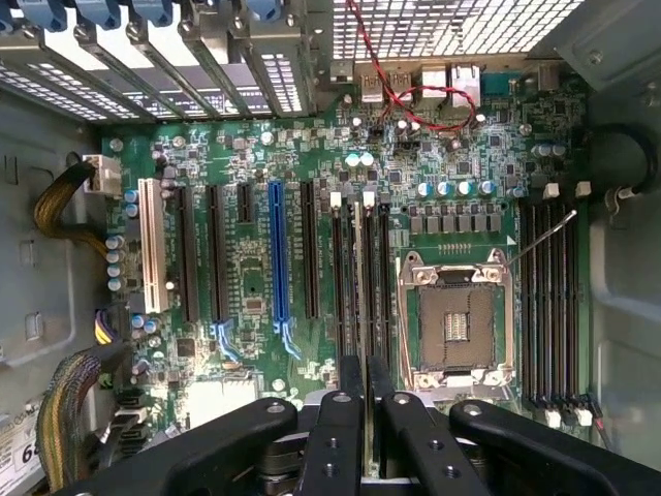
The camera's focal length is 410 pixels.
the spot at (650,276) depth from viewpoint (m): 0.227
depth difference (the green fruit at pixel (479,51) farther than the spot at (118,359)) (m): No green fruit visible
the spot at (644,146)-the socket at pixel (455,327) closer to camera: spot at (644,146)
